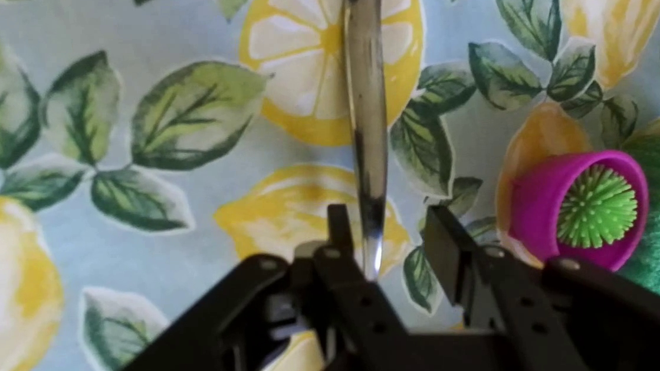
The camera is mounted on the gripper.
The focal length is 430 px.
How far off is the magenta cup at column 532, row 210 from whoever took this picture?
1) 19.5 cm
2) 13.6 cm

1) 19.5 cm

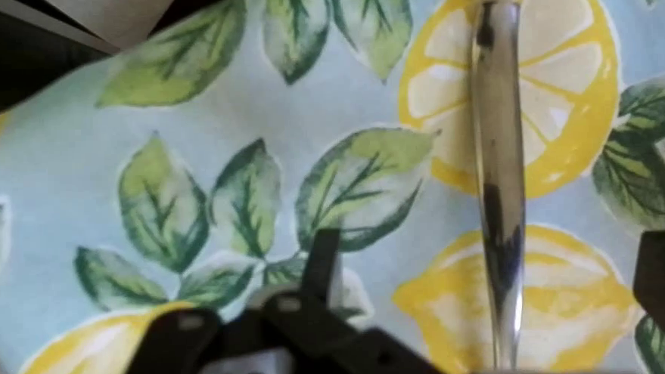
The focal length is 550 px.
How far off is the surface at column 511, row 17 from whoever took this picture?
1) 11.0 cm
2) 17.1 cm

2) 17.1 cm

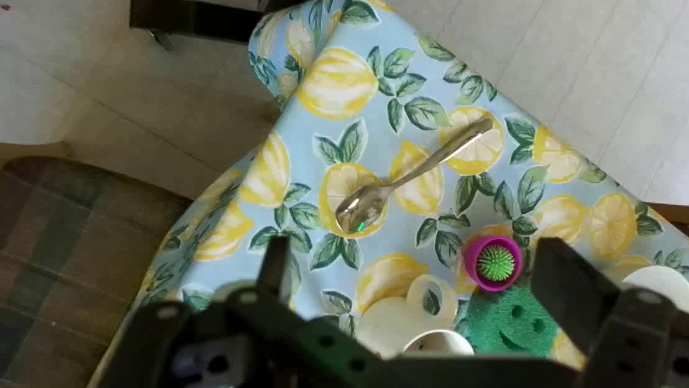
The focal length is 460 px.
How far off is the green sponge at column 499, row 321 from whoever took this picture?
1) 48.5 cm
2) 293.1 cm
3) 160.9 cm
4) 88.3 cm

1) 48.5 cm

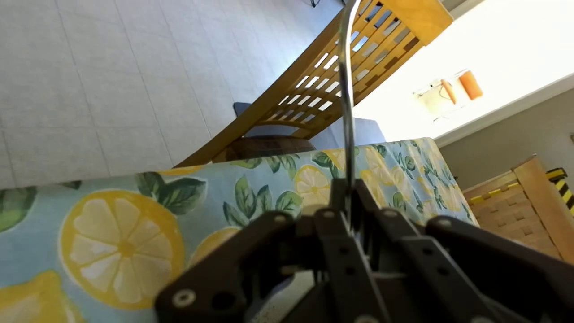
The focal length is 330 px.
How far off is the wooden chair at column 309, row 96 from whoever took this picture?
1) 44.0 cm
2) 85.2 cm

2) 85.2 cm

